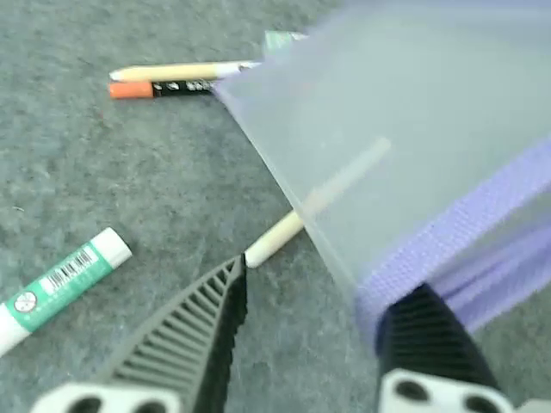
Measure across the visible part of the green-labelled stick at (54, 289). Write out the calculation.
Physical span ≈ 1.9 cm
Edge pixels: (43, 274), (66, 305)
Span in the image = √((66 − 43)² + (305 − 274)²) = 39 px
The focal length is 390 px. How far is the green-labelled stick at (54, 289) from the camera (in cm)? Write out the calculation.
Distance from the camera = focal length × physical span / span in the image = 390 × 1.9 / 39 = 19.0 cm
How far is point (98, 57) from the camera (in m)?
0.260
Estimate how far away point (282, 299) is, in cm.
23.7
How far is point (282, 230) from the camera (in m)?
0.243
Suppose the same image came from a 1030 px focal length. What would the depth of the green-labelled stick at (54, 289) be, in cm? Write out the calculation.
Distance from the camera = focal length × physical span / span in the image = 1030 × 1.9 / 39 = 50.2 cm
